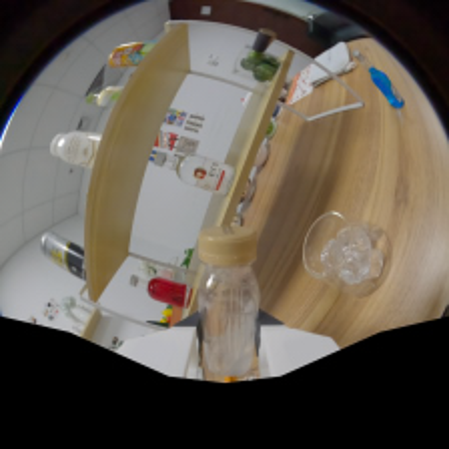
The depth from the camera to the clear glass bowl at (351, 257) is 0.11 meters.
